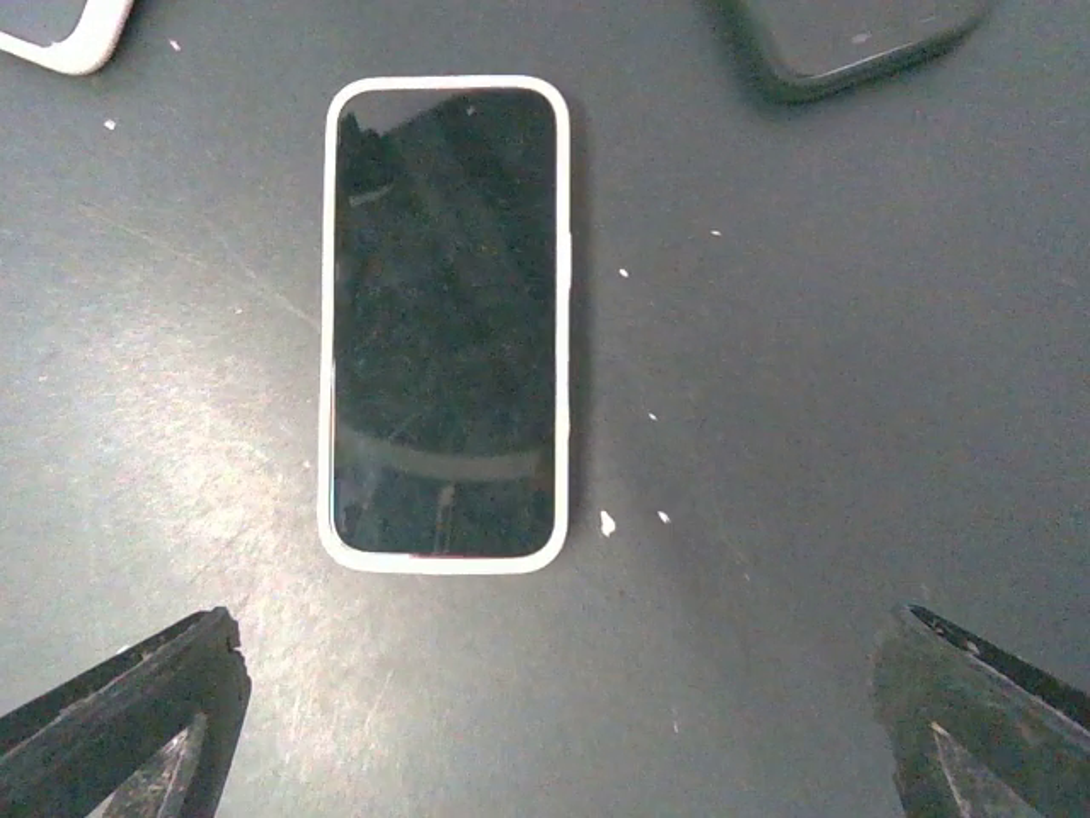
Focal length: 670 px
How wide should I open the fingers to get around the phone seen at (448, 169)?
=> 76 mm
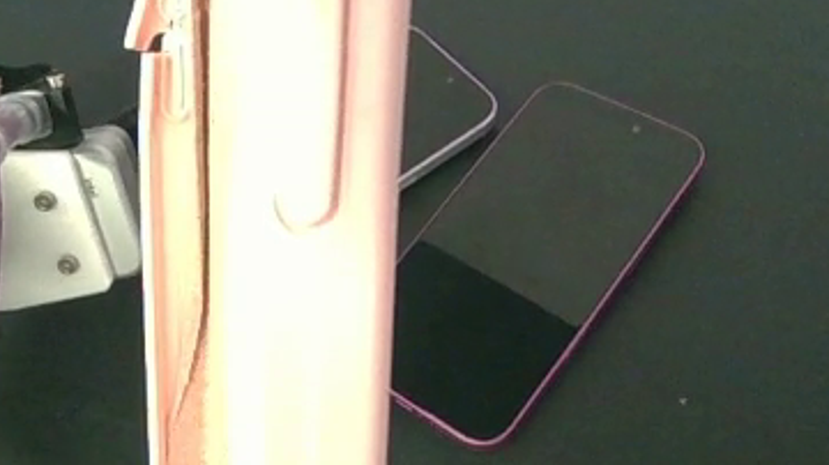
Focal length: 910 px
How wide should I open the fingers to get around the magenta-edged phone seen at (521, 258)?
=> 71 mm
